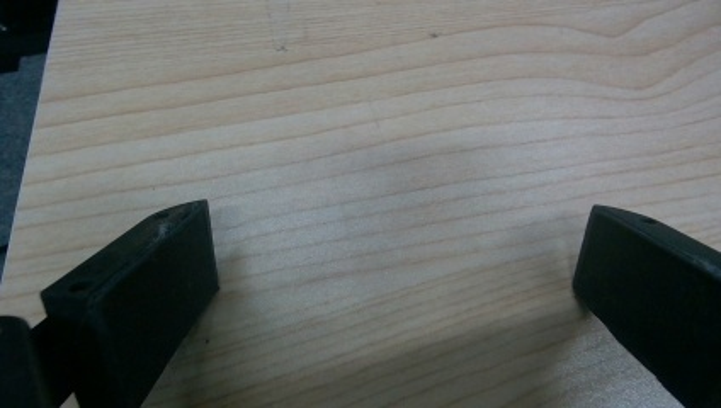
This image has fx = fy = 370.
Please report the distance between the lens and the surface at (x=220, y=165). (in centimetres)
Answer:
11.3 cm
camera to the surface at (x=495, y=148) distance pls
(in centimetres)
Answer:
11.5 cm
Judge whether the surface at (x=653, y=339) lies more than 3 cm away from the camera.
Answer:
yes
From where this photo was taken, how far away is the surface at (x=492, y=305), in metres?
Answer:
0.095 m
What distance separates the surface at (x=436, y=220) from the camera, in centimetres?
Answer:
10.5 cm
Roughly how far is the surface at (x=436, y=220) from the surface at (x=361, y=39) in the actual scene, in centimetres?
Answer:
7.4 cm
